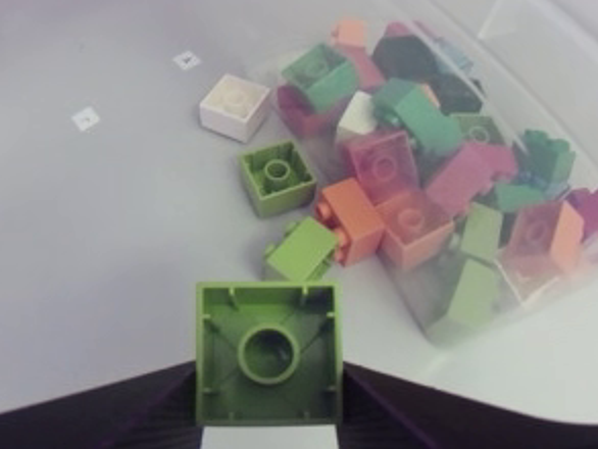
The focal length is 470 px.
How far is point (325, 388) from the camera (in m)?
0.098
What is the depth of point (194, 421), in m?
0.092
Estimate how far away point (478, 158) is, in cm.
15.8
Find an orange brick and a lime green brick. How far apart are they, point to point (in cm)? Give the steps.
Orange brick: at (345, 213), depth ≈ 22.0 cm
Lime green brick: at (301, 256), depth ≈ 20.9 cm
Gap across the image ≈ 3.0 cm
Depth gap = 22.0 - 20.9 = 1.1 cm
Distance = √(gap across the image² + depth gap²) = √(3.0² + 1.1²) = 3.2 cm
